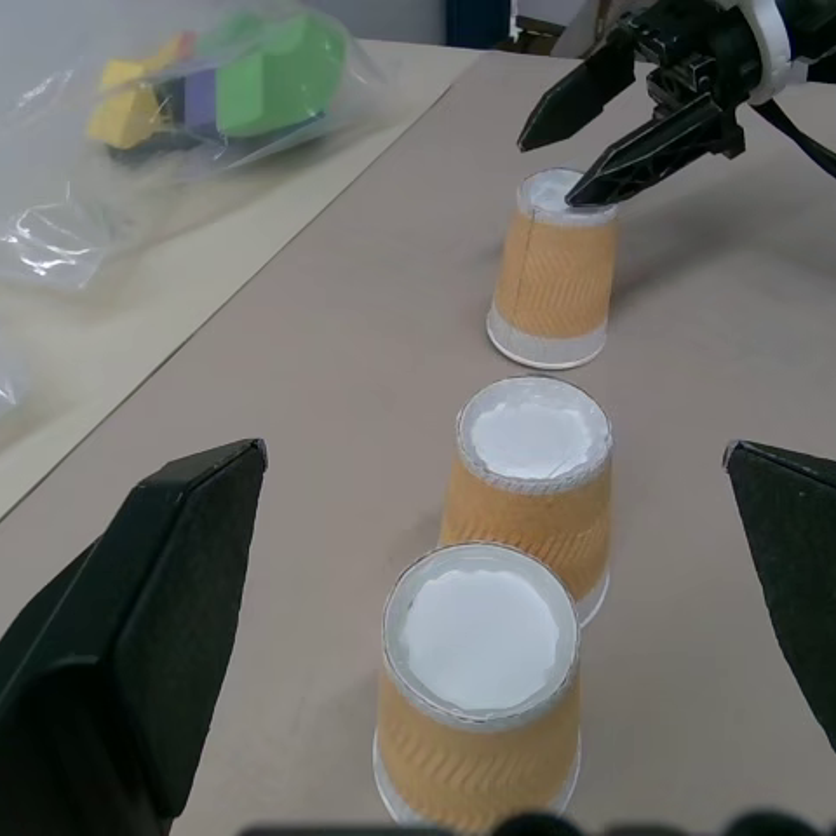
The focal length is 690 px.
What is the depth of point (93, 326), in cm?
41.6
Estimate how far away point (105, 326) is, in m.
0.42
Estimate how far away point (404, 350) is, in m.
0.39
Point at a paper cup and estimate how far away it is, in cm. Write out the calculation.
Pixel: (478, 735)
Edge pixels: (380, 687), (577, 687)
Span in pixels = 577 − 380 = 197 px
True span ≈ 5.0 cm
Distance = focal length × true span ÷ span in pixels = 690 × 5.0 ÷ 197 = 17.5 cm
